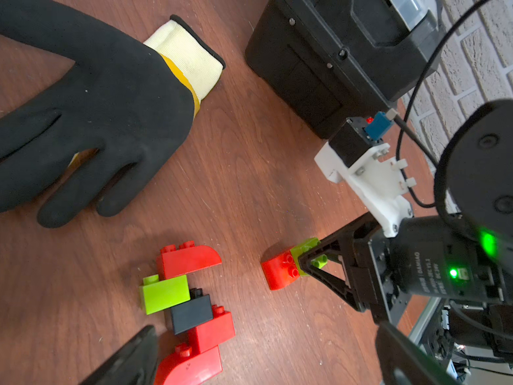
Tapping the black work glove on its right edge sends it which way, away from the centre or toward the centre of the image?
away from the centre
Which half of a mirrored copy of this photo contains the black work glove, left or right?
right
